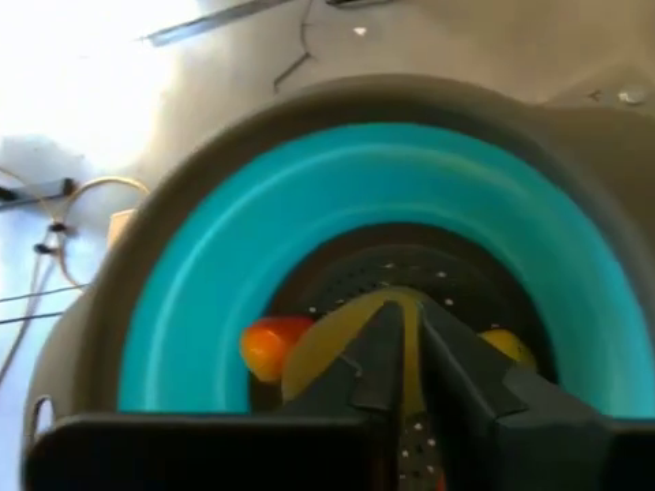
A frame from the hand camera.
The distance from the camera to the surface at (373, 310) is 6.7 inches.
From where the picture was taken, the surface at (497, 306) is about 6.8 inches away.
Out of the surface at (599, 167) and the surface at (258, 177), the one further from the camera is the surface at (258, 177).
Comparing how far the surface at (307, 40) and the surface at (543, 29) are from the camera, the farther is the surface at (307, 40).
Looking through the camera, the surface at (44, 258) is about 70.5 inches away.
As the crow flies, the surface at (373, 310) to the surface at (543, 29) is 54.2 inches.
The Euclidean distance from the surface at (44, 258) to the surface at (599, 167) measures 80.5 inches.
